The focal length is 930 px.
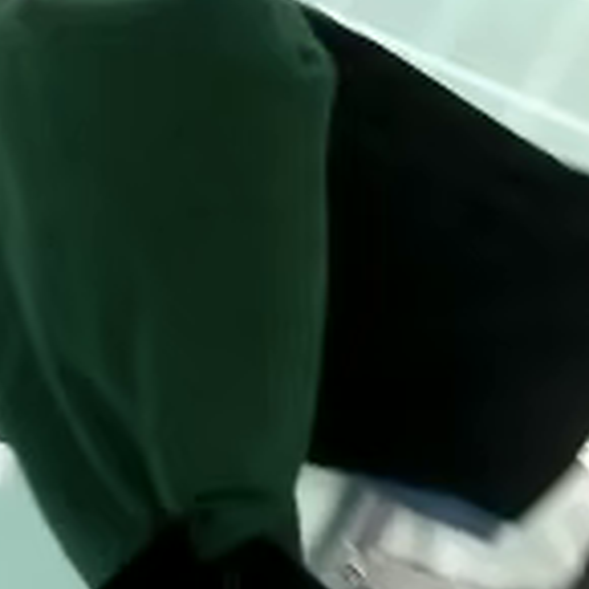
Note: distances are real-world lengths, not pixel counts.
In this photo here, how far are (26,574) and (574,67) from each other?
0.370m

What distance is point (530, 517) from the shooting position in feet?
1.603

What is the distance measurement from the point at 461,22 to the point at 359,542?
0.864 ft

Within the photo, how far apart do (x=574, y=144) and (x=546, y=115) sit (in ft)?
0.062

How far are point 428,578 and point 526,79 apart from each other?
0.848 feet

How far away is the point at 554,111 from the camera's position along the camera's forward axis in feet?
1.469

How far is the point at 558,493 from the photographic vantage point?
488 millimetres

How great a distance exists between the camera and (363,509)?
49.1cm

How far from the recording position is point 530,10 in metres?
0.441

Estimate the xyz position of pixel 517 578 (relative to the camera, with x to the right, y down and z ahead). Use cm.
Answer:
(11.9, 15.2, 50.3)

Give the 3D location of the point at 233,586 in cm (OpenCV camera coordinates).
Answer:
(-1.1, 5.2, 16.1)

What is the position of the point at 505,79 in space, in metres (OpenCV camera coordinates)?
(0.095, -0.097, 0.444)

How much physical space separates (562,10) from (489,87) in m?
0.045

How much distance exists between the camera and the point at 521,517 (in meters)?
0.484

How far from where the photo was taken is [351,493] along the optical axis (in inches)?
19.24

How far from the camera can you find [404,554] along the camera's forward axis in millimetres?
497

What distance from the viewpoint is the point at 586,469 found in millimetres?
491
